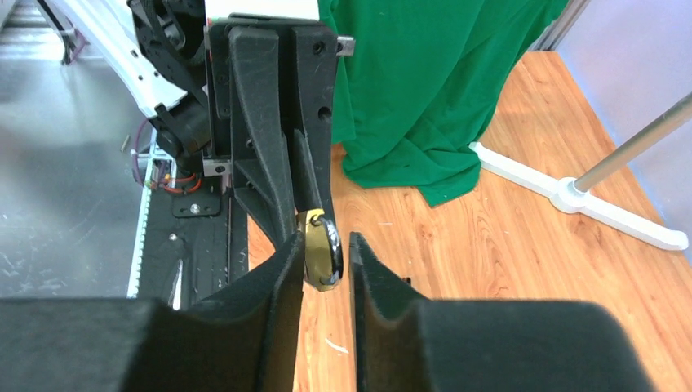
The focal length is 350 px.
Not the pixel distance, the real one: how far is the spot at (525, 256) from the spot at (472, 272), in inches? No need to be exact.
roughly 4 in
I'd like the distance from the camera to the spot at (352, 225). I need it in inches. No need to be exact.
roughly 22 in
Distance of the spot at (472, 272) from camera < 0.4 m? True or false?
false
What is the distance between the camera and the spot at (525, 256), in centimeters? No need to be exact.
roughly 55 cm
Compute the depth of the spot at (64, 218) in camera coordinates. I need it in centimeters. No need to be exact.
roughly 51 cm
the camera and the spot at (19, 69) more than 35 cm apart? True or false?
true
